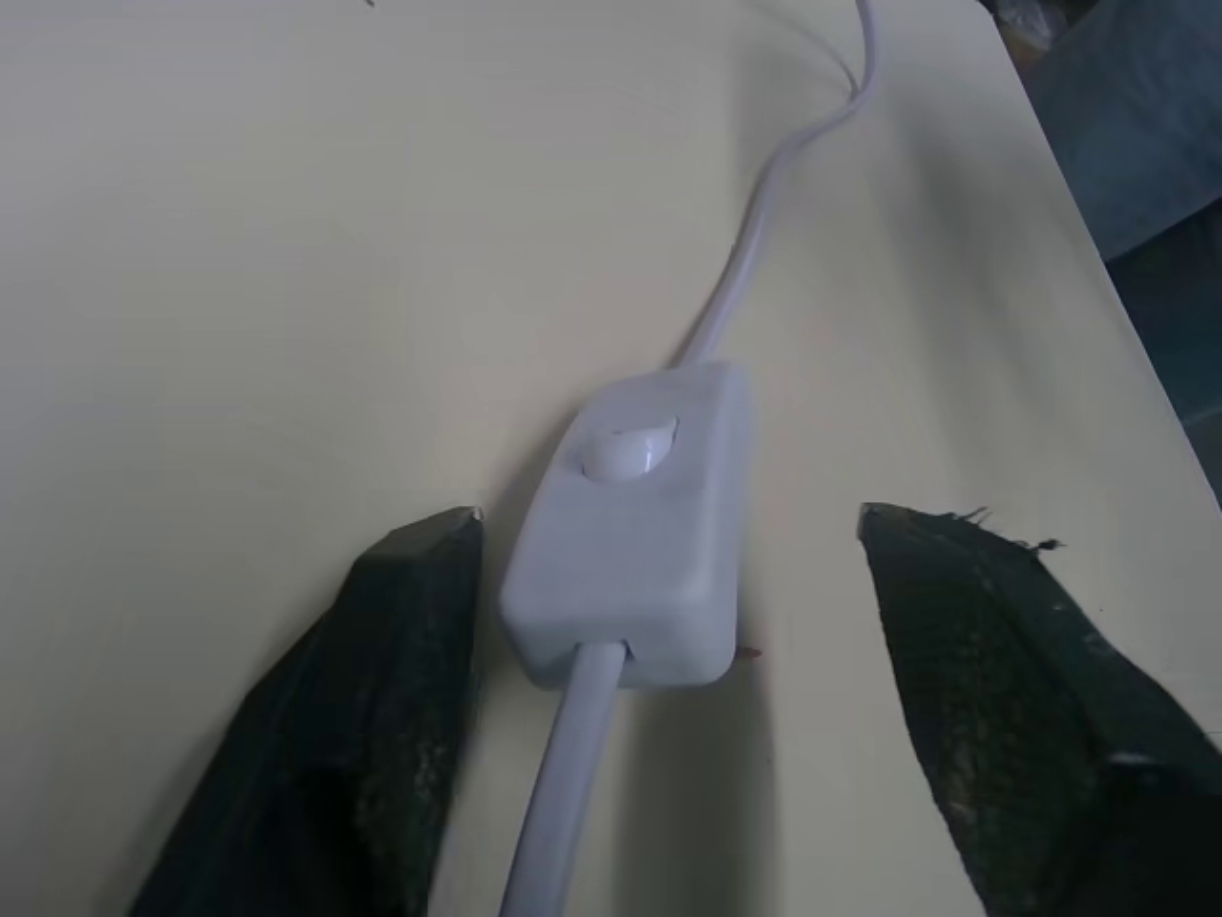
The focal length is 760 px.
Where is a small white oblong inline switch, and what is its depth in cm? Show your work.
Position in the image: (617, 457)
Opposite edges: (583, 464), (671, 446)
Size in the image = √((671 − 583)² + (464 − 446)²) = 90 px
True size ≈ 1.2 cm
Distance = focal length × true size ÷ size in the image = 760 × 1.2 ÷ 90 = 10.1 cm
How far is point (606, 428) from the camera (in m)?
0.105
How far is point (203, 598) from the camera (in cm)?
9.0
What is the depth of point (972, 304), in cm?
21.7
